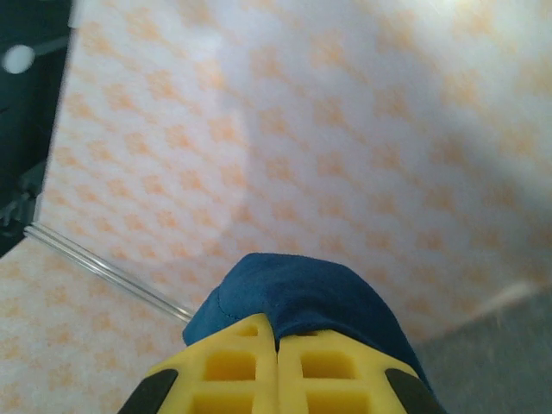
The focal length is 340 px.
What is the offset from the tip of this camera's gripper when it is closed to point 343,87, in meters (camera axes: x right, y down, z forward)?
(0.095, -0.209, 0.409)

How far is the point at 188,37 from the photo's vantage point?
510 millimetres

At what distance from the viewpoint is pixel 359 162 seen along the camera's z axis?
1.871 ft

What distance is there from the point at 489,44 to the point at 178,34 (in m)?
0.435

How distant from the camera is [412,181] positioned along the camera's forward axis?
0.569 m

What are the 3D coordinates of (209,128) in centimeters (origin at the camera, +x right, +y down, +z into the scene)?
(-12.4, -13.5, 59.6)

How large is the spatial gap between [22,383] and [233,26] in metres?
0.811

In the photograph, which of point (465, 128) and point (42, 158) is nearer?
point (465, 128)

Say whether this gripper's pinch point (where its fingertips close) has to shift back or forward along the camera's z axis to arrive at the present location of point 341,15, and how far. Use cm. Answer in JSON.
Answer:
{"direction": "forward", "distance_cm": 35.3}

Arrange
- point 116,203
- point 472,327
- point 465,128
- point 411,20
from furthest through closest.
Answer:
point 116,203 > point 472,327 > point 465,128 > point 411,20

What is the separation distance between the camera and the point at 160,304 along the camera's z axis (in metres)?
0.921

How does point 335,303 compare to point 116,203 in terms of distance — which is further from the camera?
point 116,203

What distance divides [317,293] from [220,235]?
67.9 cm

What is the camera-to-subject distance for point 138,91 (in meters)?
0.585

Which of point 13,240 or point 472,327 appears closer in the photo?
point 472,327

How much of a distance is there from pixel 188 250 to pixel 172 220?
92mm

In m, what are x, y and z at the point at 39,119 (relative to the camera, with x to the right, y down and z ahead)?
(-2.585, -0.911, 3.590)

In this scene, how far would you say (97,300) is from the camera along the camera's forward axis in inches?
33.90

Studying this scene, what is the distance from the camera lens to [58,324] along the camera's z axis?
2.584 ft

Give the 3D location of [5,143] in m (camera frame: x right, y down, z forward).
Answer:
(-2.774, -0.614, 3.381)

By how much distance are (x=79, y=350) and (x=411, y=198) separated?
2.637ft

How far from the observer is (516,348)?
1.982ft

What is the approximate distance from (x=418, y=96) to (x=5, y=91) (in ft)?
12.197

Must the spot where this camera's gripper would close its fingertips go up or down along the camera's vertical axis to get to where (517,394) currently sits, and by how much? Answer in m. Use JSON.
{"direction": "down", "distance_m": 0.284}

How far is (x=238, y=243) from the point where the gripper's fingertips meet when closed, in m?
0.671

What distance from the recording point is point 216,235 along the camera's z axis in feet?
2.475

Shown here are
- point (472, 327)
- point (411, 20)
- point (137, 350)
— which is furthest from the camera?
point (137, 350)
